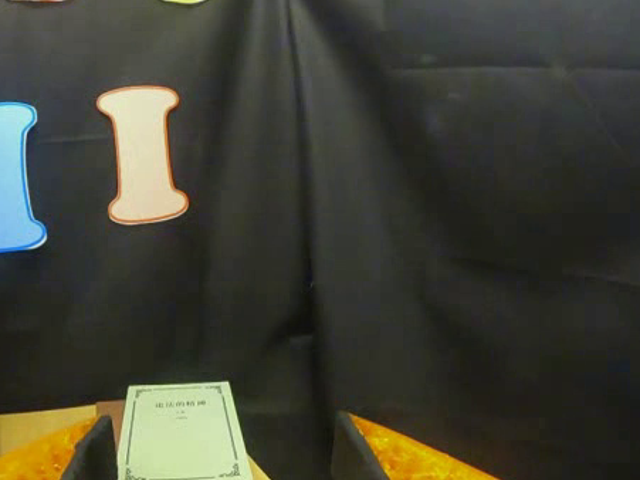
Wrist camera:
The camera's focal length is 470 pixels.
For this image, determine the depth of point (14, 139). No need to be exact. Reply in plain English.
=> The range from the camera to point (14, 139) is 0.66 meters.
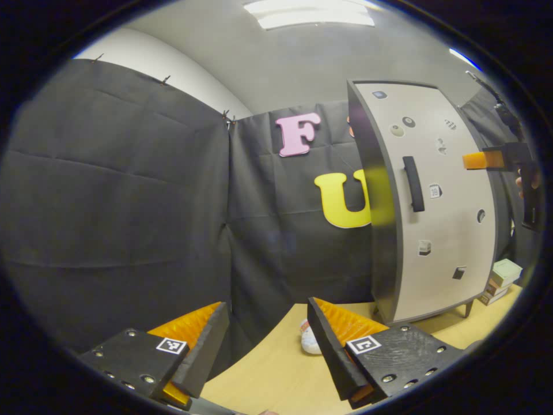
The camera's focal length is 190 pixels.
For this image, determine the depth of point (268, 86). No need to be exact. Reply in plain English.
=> The range from the camera to point (268, 86) is 2.16 meters.
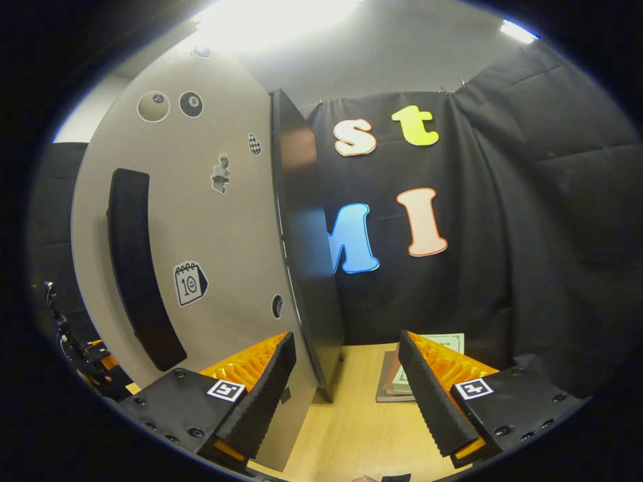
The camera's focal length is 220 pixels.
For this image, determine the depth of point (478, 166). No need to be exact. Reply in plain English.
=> The range from the camera to point (478, 166) is 0.63 meters.
